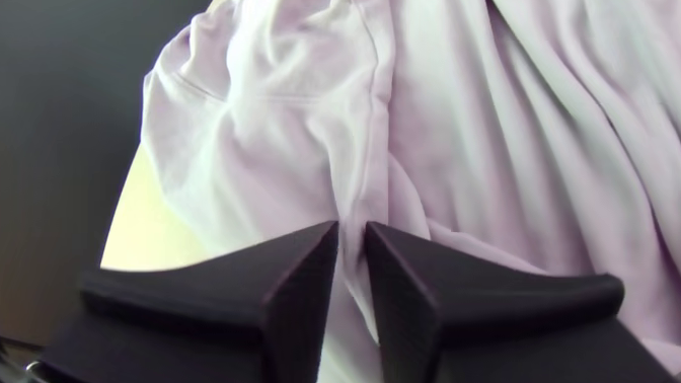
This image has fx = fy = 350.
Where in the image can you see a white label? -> I'd need a view that shows the white label, and this one doesn't.
